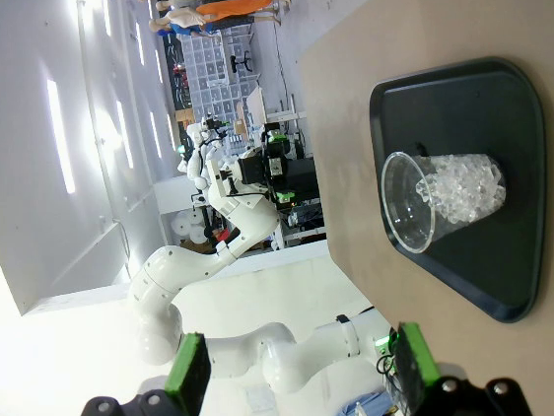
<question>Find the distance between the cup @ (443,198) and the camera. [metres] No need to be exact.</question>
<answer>0.3 meters.</answer>
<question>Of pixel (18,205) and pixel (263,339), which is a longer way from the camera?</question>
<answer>Pixel (18,205).</answer>
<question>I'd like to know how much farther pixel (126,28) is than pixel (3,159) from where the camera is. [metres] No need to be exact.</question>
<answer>3.5 meters.</answer>
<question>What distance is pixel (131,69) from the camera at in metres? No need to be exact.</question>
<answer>5.5 meters.</answer>
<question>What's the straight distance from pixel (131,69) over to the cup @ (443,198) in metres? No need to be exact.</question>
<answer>6.4 meters.</answer>
